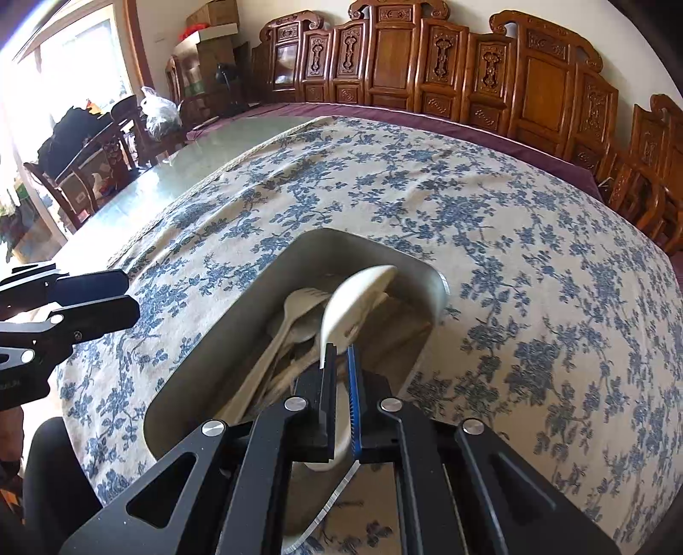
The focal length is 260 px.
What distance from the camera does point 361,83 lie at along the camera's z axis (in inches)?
40.18

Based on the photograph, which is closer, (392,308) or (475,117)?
(392,308)

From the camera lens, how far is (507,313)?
0.203 metres

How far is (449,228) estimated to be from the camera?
0.898 ft

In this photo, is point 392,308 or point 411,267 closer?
point 411,267

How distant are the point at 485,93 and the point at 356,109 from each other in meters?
0.589

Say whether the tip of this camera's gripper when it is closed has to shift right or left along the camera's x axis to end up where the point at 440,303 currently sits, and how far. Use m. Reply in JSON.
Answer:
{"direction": "right", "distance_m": 0.066}

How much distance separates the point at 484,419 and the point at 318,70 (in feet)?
5.323

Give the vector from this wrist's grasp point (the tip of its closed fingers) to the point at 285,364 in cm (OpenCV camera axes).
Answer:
(-4.0, 1.9, 5.4)

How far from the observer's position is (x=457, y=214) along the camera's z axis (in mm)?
293

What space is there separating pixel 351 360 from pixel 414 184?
0.304m

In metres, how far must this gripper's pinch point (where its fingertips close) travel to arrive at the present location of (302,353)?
0.065

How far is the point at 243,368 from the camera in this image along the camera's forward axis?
192 millimetres

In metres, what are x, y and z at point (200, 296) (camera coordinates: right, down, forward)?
(-0.143, 0.009, 0.244)

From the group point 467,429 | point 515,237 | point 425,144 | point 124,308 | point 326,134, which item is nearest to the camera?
point 467,429

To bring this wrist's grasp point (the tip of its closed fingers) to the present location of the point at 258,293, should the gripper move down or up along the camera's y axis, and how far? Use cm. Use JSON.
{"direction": "up", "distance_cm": 3.3}

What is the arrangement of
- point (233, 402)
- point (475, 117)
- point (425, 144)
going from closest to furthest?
1. point (233, 402)
2. point (425, 144)
3. point (475, 117)

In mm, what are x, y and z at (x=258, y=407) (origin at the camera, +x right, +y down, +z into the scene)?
(-57, 83, 165)

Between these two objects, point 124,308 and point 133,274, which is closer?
point 124,308

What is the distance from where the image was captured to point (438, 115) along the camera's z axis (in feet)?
3.046

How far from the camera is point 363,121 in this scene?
53.7 centimetres

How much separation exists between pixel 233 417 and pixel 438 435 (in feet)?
0.479

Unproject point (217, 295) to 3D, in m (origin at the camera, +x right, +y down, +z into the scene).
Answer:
(-0.122, 0.007, 0.243)

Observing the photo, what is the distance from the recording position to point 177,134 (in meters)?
1.237

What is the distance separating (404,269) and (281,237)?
15.7 cm

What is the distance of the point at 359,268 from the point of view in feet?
0.707

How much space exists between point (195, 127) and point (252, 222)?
1.519 m
